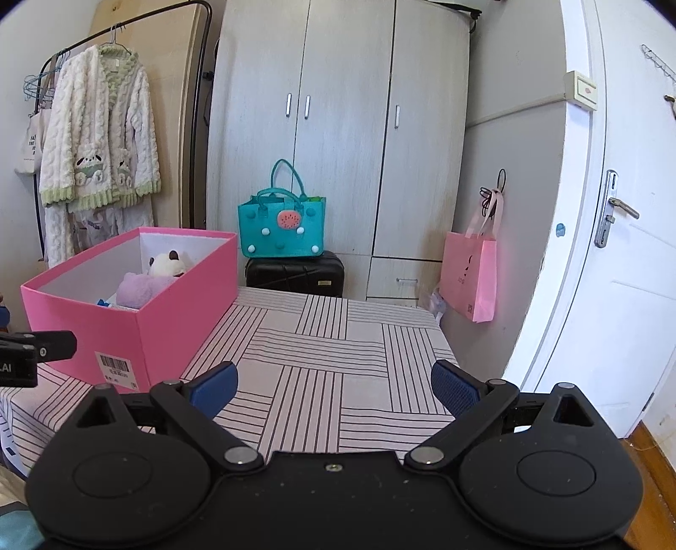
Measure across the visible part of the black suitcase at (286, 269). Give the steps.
Physical size ≈ 35.4 cm
Edges: (246, 265), (344, 275)
Size in the image = √((344 - 246)² + (275 - 265)²) = 99 px
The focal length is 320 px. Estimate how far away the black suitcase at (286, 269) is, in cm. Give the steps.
Distance = focal length × physical size / size in the image = 320 × 35.4 / 99 = 114.4 cm
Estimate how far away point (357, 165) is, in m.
1.179
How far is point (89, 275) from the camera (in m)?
0.365
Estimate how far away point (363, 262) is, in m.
1.353
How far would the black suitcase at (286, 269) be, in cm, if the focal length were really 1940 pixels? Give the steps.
Distance = focal length × physical size / size in the image = 1940 × 35.4 / 99 = 693.7 cm
